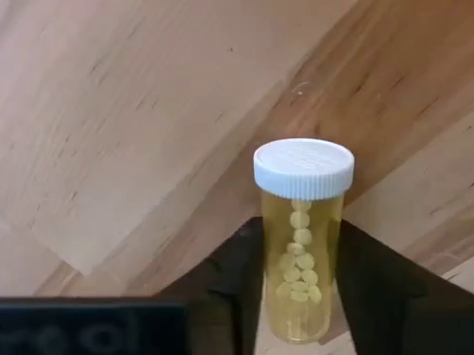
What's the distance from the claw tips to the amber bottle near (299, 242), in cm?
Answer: approx. 1.8cm
